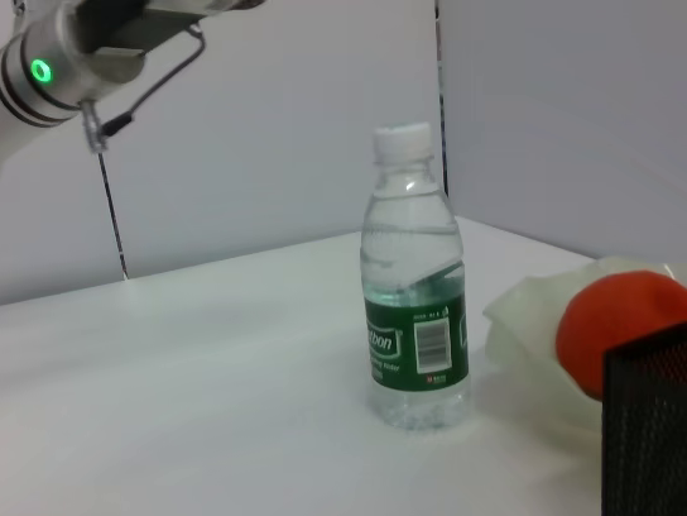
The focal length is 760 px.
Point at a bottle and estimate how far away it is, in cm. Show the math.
Position in the image: (413, 271)
Edges: (406, 126), (420, 429)
Span in pixels = sqrt((420 - 406)^2 + (429 - 126)^2) = 303 px
True span: about 17.9 cm
Depth = focal length * true span / span in pixels = 760 * 17.9 / 303 = 44.9 cm
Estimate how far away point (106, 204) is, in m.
0.841
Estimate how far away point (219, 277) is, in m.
0.823
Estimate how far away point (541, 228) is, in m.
0.791
